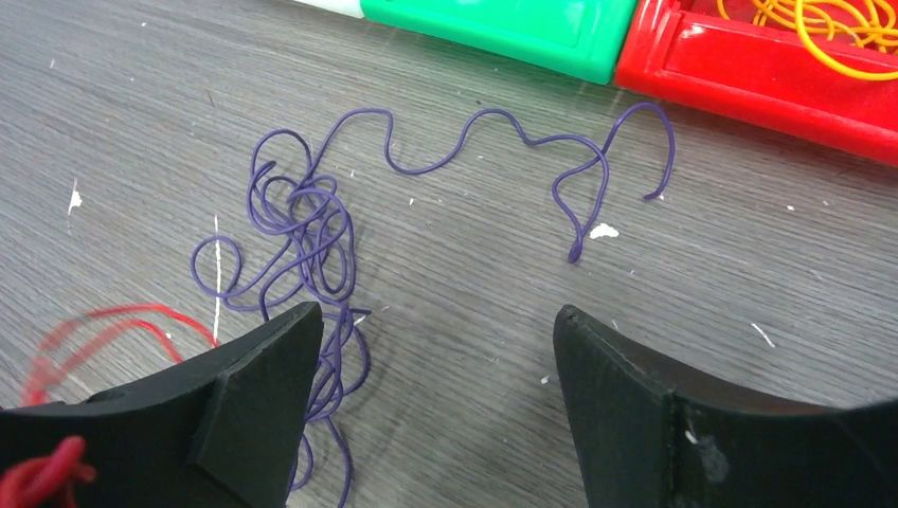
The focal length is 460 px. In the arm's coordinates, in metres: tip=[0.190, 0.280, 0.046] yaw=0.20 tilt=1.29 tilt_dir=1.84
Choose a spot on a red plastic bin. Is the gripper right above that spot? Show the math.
Red plastic bin: at (731, 68)
Going straight down, the gripper lands at: (456, 339)
Offset right in the picture ≈ 0.103 m
Offset up in the picture ≈ 0.077 m
Picture right, in the arm's axes = (cos(yaw), sin(yaw)) = (cos(0.20), sin(0.20)) = (0.980, 0.199)
Picture up, in the arm's axes = (-sin(yaw), cos(yaw)) = (-0.199, 0.980)
Move = offset right × picture right + offset up × picture up = 0.103 × (0.980, 0.199) + 0.077 × (-0.199, 0.980) = (0.086, 0.096) m
Target = tip + move = (0.190, 0.280) + (0.086, 0.096) = (0.276, 0.376) m
Distance to move = √(0.086² + 0.096²) = 0.129 m
Lined up (within 0.02 m)? 0.129 ≥ 0.02, so no
